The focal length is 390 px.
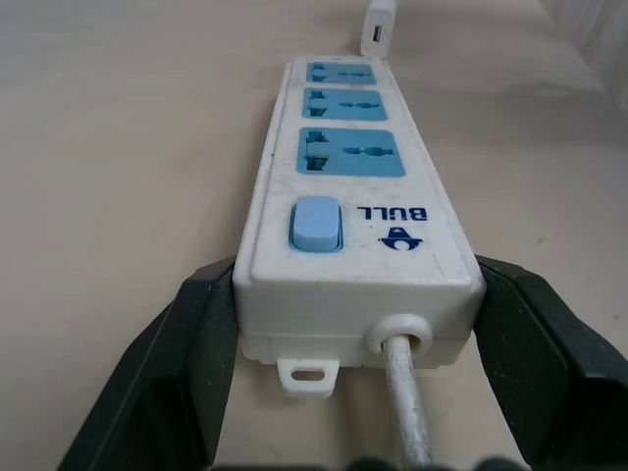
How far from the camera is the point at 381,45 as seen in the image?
0.913ft

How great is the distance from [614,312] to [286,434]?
4.92 inches

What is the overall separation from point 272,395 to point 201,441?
0.042 meters

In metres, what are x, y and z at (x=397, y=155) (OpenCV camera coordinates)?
(0.027, -0.027, 0.125)

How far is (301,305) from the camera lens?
0.286ft

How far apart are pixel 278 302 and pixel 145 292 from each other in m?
0.061

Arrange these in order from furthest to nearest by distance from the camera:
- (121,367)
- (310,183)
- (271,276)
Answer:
1. (310,183)
2. (271,276)
3. (121,367)

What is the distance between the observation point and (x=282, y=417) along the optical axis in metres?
0.103

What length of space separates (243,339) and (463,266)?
55mm

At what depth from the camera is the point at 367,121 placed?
14.6 centimetres

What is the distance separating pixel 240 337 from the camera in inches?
3.81

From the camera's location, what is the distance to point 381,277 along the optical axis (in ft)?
0.277

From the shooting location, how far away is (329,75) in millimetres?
186

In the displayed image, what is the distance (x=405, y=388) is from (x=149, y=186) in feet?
0.424

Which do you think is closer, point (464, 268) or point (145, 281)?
point (464, 268)

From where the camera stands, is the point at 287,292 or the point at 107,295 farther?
the point at 107,295

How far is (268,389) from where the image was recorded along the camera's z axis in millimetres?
108

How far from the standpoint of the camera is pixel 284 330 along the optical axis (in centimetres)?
9.3

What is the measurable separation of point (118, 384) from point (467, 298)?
0.070 m

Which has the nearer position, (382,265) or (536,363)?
(536,363)

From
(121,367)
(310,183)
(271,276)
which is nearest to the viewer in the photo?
(121,367)

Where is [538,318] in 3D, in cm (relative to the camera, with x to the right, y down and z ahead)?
(3.9, 1.4, 6.7)

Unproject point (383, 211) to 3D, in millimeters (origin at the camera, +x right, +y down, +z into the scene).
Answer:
(18, -7, 102)
